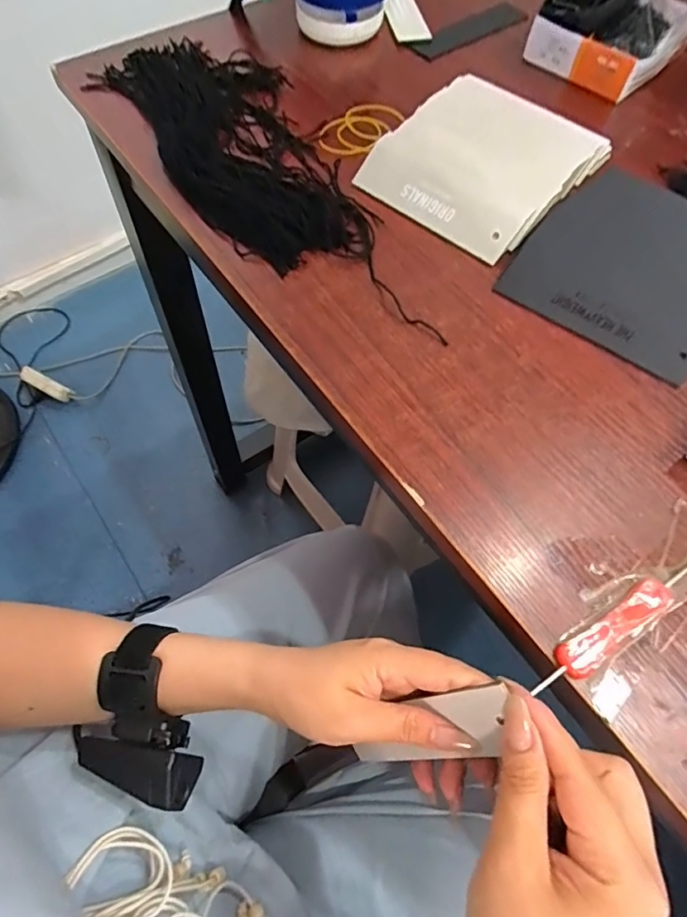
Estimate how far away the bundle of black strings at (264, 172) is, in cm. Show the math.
Edges: (167, 41), (445, 344)
True span ≈ 30.7 cm
Span in the image = √((445 - 167)² + (344 - 41)²) = 411 px
Focal length ≈ 510 px
Depth = focal length · true span / span in the image = 510 · 30.7 / 411 = 38.1 cm
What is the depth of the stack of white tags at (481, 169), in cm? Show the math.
Edges: (353, 184), (610, 143)
True span ≈ 19.0 cm
Span in the image = √((610 - 353)² + (184 - 143)²) = 260 px
Depth = focal length · true span / span in the image = 510 · 19.0 / 260 = 37.3 cm
